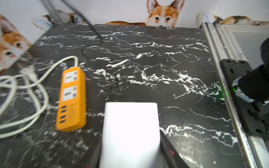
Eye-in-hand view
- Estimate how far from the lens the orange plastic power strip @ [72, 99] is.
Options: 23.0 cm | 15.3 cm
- 23.0 cm
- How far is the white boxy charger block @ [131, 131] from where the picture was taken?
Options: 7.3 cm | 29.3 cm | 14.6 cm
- 7.3 cm
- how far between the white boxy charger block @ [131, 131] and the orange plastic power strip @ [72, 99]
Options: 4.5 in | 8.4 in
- 8.4 in
